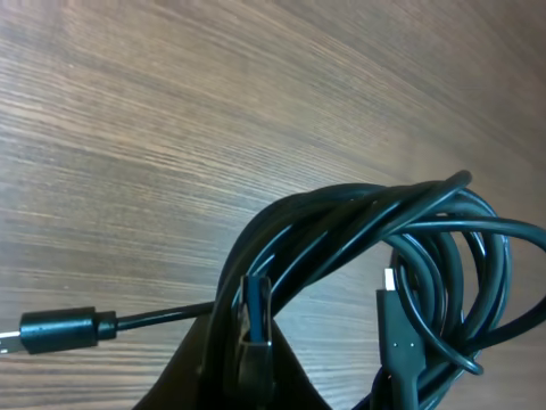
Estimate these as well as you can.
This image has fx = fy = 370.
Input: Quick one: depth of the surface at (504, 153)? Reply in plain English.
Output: Seen from the camera, the surface at (504, 153) lies at a depth of 51.1 centimeters.
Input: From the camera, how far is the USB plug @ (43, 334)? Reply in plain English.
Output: Looking through the camera, the USB plug @ (43, 334) is about 10.5 centimeters away.
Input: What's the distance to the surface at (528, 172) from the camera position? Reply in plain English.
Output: From the lens, the surface at (528, 172) is about 54.8 centimeters away.
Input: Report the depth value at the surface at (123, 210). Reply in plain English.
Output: Along the camera's viewing axis, the surface at (123, 210) is 24.3 centimeters out.
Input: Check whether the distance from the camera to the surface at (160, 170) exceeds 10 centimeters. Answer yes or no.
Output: yes
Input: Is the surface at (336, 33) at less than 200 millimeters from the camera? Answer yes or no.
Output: no
